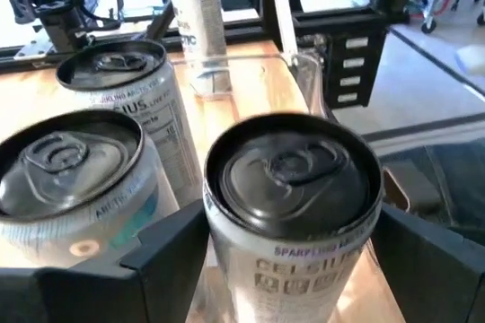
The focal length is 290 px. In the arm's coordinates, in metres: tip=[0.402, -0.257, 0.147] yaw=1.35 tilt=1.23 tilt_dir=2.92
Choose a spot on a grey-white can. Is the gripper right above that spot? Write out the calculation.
Grey-white can: at (72, 178)
Where the gripper would land: (290, 215)
Offset right in the picture: about -0.068 m
Offset up in the picture: about -0.008 m, ignoring height (the point only appears above the landing spot because of the viewpoint)
Picture right, in the arm's axes = (cos(yaw), sin(yaw)) = (cos(1.35), sin(1.35)) = (0.219, 0.976)
Picture up, in the arm's axes = (-sin(yaw), cos(yaw)) = (-0.976, 0.219)
Move = offset right * picture right + offset up * picture up = -0.068 * (0.219, 0.976) + (-0.008) * (-0.976, 0.219) = (-0.007, -0.068) m
Target = tip + move = (0.402, -0.257) + (-0.007, -0.068) = (0.395, -0.325) m
Length of the move = sqrt((-0.007)^2 + (-0.068)^2) = 0.068 m
Lined up (within 0.02 m)? 0.068 >= 0.02, so no
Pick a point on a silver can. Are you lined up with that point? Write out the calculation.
Silver can: at (293, 178)
Where the gripper would land: (290, 215)
Offset right in the picture: about -0.001 m
Offset up in the picture: about -0.008 m, ignoring height (the point only appears above the landing spot because of the viewpoint)
Picture right, in the arm's axes = (cos(yaw), sin(yaw)) = (cos(1.35), sin(1.35)) = (0.219, 0.976)
Picture up, in the arm's axes = (-sin(yaw), cos(yaw)) = (-0.976, 0.219)
Move = offset right * picture right + offset up * picture up = -0.001 * (0.219, 0.976) + (-0.008) * (-0.976, 0.219) = (0.008, -0.003) m
Target = tip + move = (0.402, -0.257) + (0.008, -0.003) = (0.410, -0.260) m
Length of the move = sqrt(0.008^2 + (-0.003)^2) = 0.009 m
Lined up (within 0.02 m)? 0.009 < 0.02, so yes
